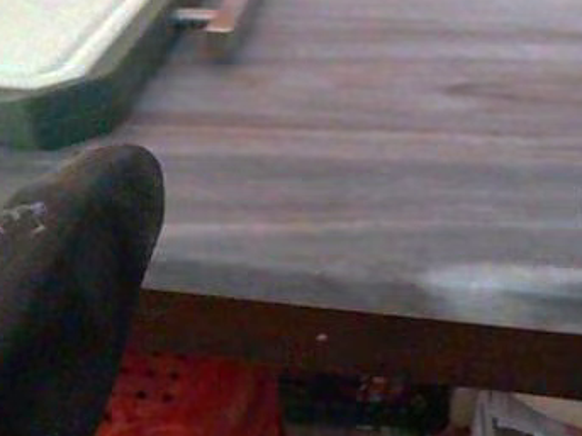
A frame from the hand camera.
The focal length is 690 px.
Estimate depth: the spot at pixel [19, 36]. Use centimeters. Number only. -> 25.6
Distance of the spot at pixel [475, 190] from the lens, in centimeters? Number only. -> 21.6
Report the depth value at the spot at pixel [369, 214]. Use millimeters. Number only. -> 207
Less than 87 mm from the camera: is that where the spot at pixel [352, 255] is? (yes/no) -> no
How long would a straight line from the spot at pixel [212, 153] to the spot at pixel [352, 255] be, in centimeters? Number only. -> 6.5
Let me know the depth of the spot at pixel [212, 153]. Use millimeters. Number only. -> 231
